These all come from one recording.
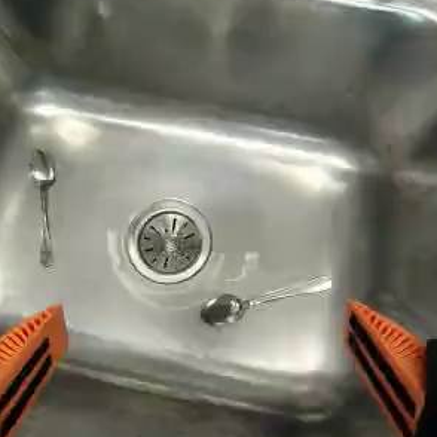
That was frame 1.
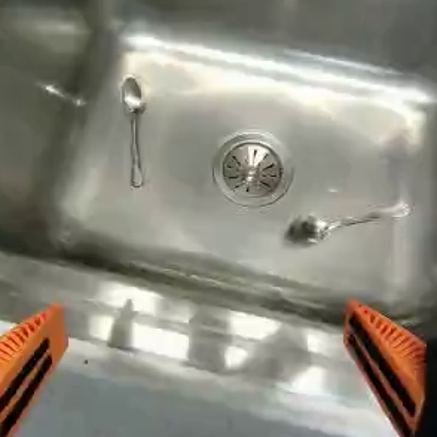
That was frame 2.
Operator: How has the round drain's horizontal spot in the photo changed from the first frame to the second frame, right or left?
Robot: right
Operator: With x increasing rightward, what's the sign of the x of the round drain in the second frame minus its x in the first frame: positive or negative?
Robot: positive
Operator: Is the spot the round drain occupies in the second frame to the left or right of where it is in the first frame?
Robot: right
